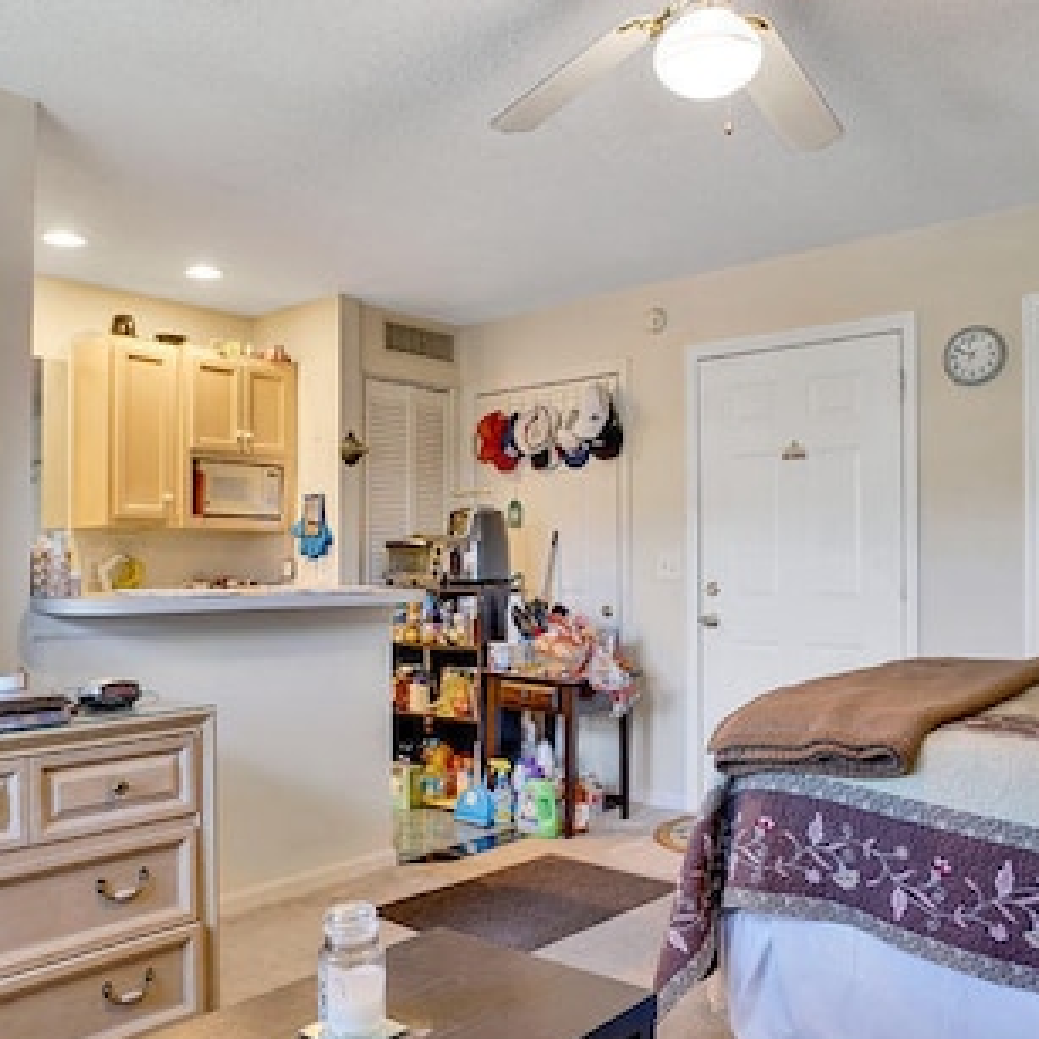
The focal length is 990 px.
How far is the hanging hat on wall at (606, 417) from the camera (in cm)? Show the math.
Edges: (610, 389), (599, 461)
Real size ≈ 34.7 cm
Apparent size = √((610 - 599)² + (461 - 389)²) = 73 px
Depth = focal length · real size / apparent size = 990 · 34.7 / 73 = 470.6 cm
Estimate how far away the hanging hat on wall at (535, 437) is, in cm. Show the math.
Edges: (537, 404), (535, 471)
Real size ≈ 33.8 cm
Apparent size = √((537 - 535)² + (471 - 404)²) = 67 px
Depth = focal length · real size / apparent size = 990 · 33.8 / 67 = 499.4 cm
